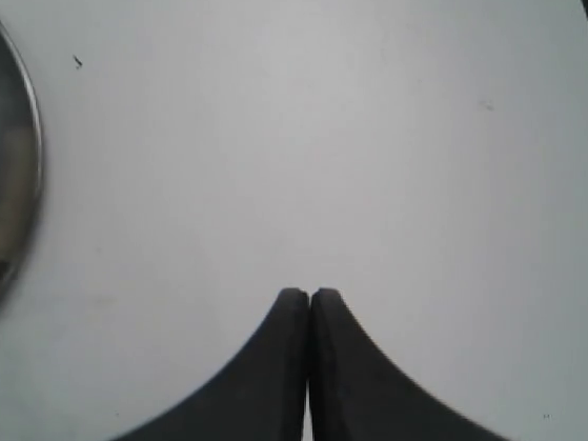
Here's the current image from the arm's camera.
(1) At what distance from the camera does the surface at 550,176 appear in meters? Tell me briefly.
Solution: About 0.317 meters from the camera.
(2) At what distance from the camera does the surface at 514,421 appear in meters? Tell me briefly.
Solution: About 0.311 meters from the camera.
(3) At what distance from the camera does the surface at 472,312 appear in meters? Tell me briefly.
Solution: About 0.310 meters from the camera.
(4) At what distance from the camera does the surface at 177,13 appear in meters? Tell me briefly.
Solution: About 0.301 meters from the camera.
